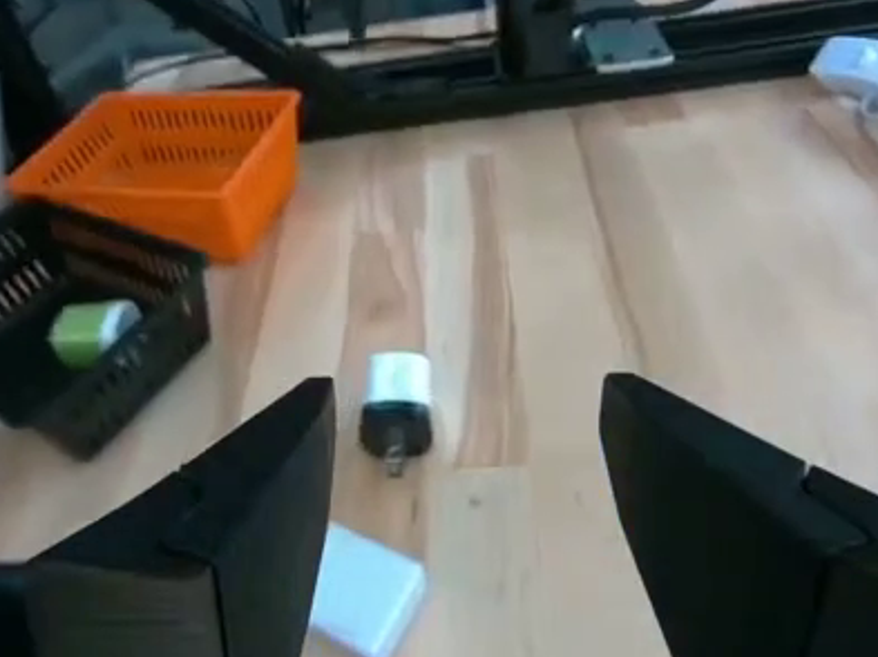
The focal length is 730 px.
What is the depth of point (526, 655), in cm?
24.3
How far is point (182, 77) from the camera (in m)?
0.628
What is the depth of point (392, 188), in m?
0.459
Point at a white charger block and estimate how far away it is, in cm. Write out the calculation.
Pixel: (371, 577)
Endpoints: (336, 643), (383, 549)
Size in the image = √((383 - 336)² + (643 - 549)²) = 105 px
Real size ≈ 3.4 cm
Depth = focal length · real size / size in the image = 730 · 3.4 / 105 = 23.6 cm
